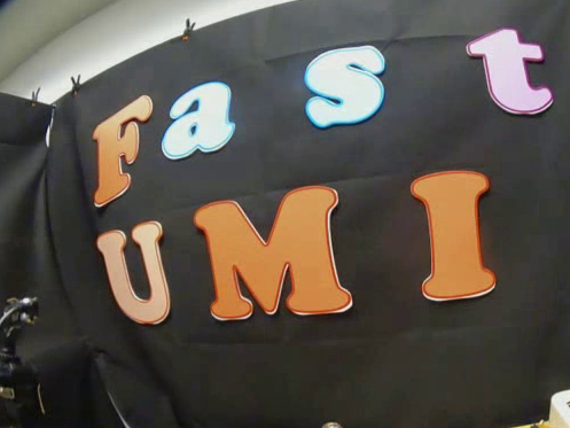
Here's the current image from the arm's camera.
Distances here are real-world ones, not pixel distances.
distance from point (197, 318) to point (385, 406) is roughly 541 mm
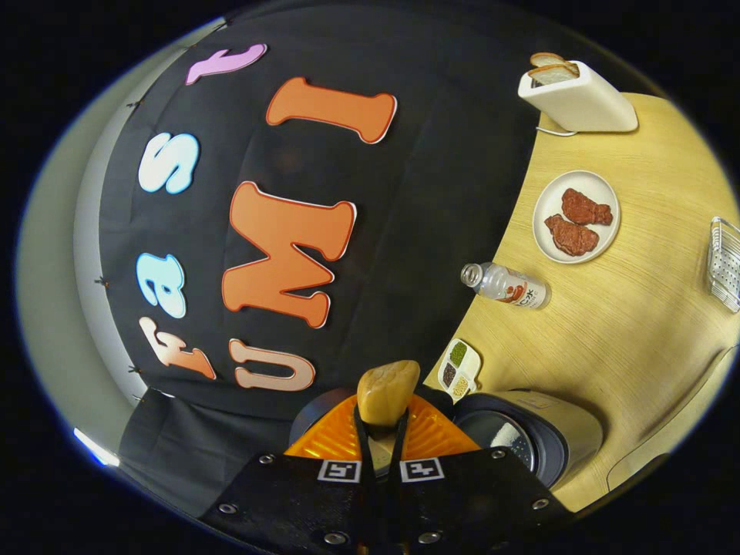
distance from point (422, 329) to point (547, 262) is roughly 424 mm
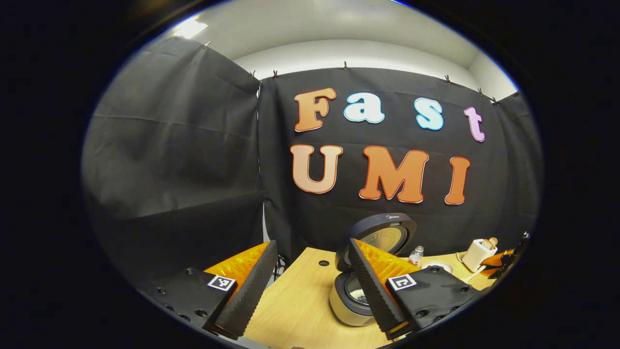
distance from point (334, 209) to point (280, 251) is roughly 637 mm
